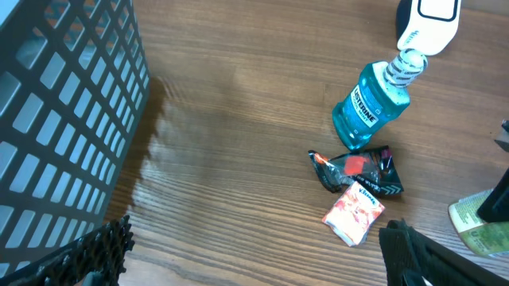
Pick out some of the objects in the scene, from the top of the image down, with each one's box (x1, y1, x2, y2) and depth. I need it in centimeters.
gray plastic basket: [0, 0, 150, 277]; 21.2 cm
blue mouthwash bottle: [332, 49, 428, 150]; 31.0 cm
black snack wrapper: [309, 145, 404, 195]; 38.2 cm
white pink packet: [322, 181, 385, 246]; 34.4 cm

